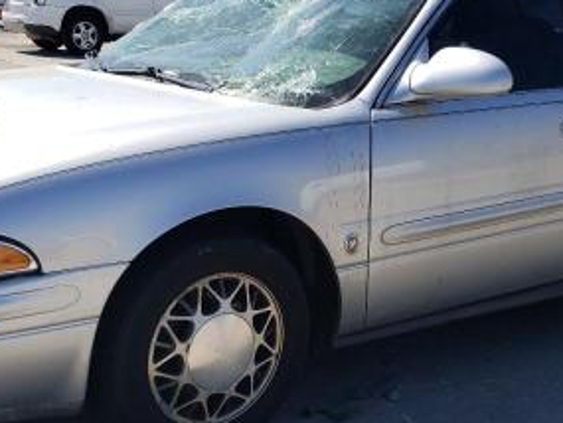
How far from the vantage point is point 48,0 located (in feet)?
56.1

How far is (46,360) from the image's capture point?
2.80 m

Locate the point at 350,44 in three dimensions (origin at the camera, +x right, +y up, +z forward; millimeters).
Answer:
(240, 576, 3598)

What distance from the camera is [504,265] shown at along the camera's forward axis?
380 cm

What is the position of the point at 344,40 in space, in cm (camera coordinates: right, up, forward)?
(22, 59, 362)

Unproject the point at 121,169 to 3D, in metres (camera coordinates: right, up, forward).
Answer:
(-0.45, 0.12, 2.88)

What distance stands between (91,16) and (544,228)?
14535mm

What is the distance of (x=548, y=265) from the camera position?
3978 millimetres

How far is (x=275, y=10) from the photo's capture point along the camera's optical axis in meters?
3.94

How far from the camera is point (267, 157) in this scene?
313 centimetres

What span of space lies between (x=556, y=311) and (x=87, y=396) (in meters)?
2.52

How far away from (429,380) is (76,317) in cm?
160

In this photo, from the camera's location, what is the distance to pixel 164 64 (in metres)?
3.94

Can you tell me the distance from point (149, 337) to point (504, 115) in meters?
1.56

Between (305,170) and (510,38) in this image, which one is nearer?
(305,170)

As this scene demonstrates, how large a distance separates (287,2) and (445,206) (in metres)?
1.03

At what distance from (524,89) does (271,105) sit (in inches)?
40.8

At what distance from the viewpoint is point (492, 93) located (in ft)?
11.2

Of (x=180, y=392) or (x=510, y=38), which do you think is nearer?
(x=180, y=392)

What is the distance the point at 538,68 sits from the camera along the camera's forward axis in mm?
3897
